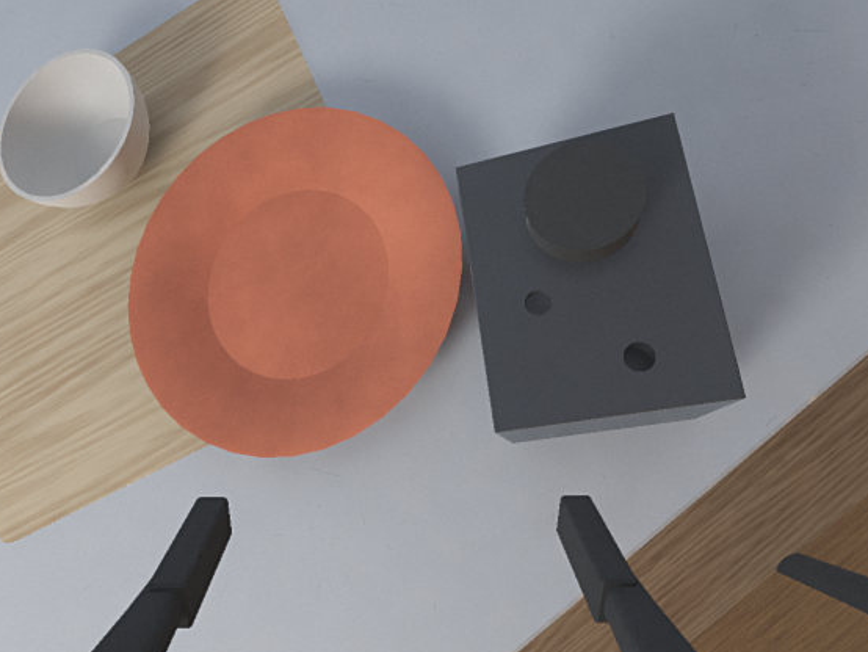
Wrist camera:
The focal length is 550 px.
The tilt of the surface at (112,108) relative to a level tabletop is 39°.
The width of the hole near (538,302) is 0.9 centimetres.
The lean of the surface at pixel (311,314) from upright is 90°.
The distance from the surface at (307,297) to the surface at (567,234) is 15.2 centimetres.
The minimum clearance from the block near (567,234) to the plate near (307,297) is 0.8 centimetres.
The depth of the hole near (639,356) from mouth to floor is 1.1 centimetres.
